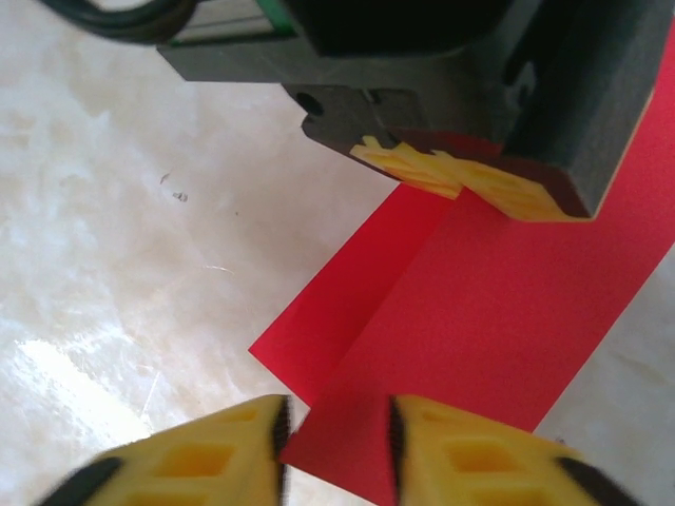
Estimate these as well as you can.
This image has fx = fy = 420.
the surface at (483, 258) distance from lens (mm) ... 103
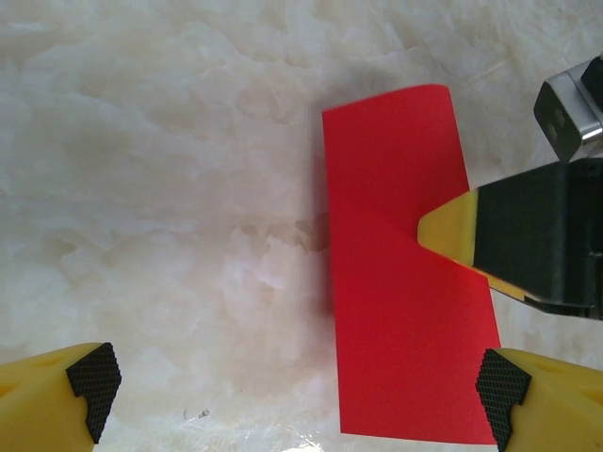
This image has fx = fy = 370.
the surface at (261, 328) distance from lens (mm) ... 215
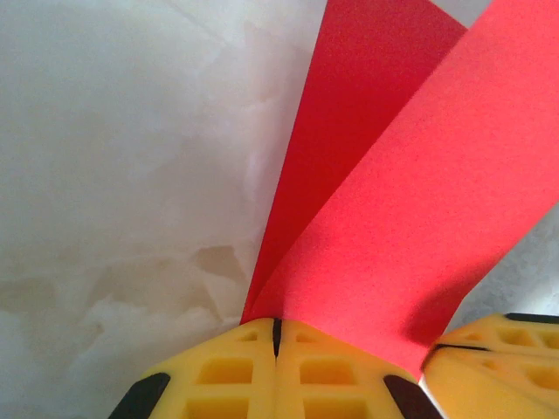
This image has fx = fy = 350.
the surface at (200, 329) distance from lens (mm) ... 82
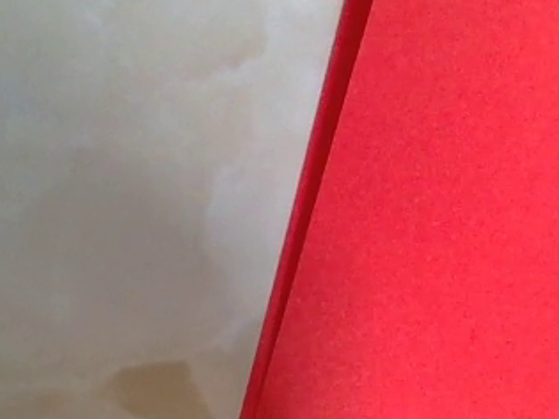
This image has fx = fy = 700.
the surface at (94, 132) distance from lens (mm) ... 68
